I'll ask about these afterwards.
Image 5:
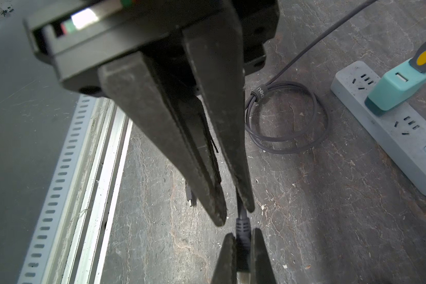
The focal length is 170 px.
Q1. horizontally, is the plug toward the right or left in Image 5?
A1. right

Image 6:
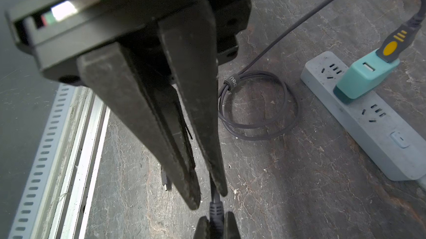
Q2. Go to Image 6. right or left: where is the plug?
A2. right

